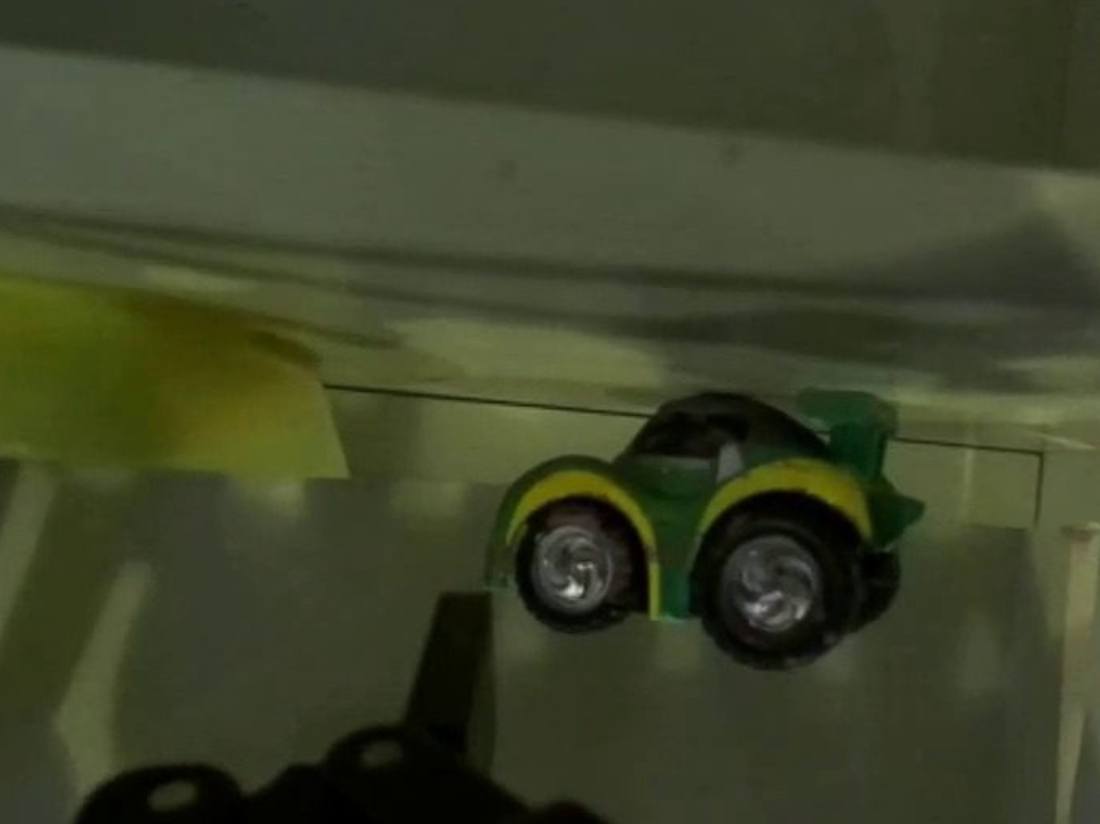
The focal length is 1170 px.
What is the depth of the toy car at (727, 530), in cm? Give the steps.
Actual size ~ 7.7 cm
Edges: (492, 530), (905, 530)
Size in pixels = 905 - 492 = 413 px
Distance = focal length * actual size / size in pixels = 1170 * 7.7 / 413 = 21.8 cm
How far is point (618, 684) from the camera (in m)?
0.33
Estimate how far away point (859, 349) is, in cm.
14.7
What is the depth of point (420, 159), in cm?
10.0
